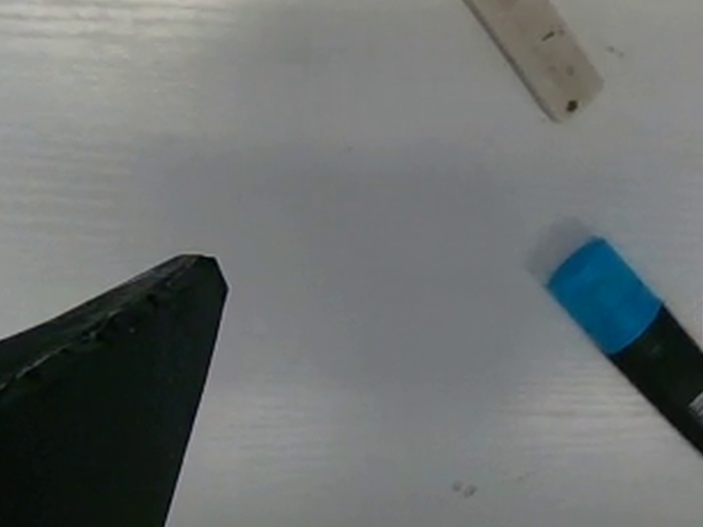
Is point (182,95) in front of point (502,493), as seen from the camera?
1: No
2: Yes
2: Yes
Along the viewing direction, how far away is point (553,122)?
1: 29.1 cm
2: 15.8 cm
1: 29.1 cm
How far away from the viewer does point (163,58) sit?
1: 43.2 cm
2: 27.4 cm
2: 27.4 cm
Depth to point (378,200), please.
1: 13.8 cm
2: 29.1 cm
2: 29.1 cm
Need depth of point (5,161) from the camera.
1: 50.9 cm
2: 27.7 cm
2: 27.7 cm
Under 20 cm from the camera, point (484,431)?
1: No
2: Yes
1: No
